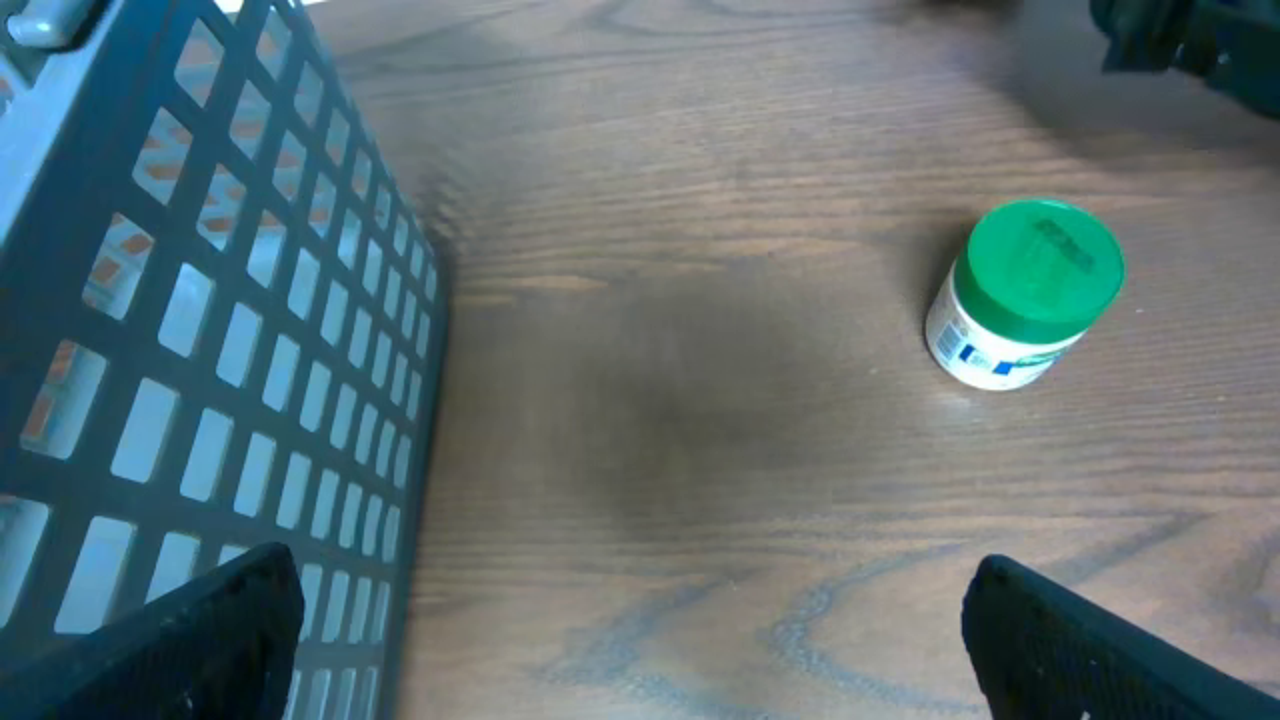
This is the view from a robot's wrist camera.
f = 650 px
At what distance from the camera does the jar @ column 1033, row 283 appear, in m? Around 0.288 m
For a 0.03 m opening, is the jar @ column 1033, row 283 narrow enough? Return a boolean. False
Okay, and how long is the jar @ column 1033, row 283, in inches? Around 3.9 in
